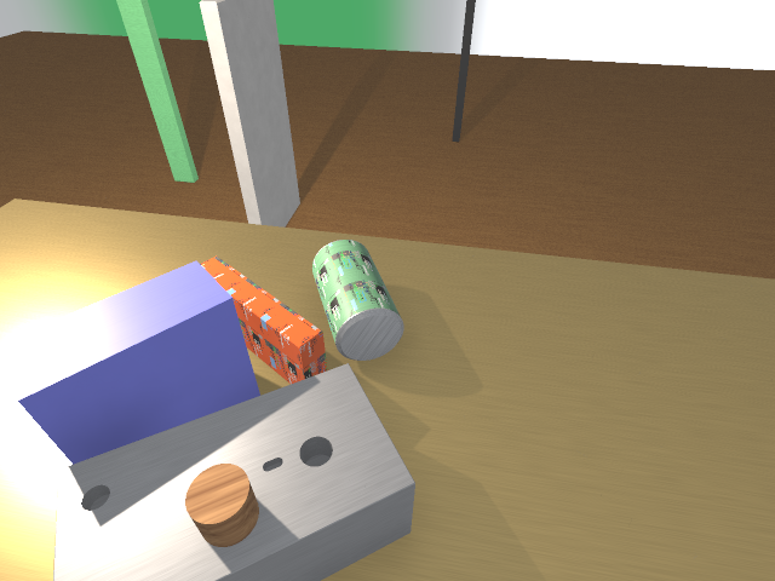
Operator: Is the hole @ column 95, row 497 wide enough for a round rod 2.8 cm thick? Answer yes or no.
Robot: no
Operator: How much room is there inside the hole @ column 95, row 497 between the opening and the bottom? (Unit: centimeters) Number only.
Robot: 1.2
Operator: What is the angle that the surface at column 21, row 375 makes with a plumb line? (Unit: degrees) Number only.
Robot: 90
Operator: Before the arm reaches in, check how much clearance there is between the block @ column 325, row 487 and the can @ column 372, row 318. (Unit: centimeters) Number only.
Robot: 5.5
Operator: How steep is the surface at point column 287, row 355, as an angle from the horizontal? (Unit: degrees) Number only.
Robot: 90
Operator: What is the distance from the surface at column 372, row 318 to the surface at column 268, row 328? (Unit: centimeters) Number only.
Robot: 9.0
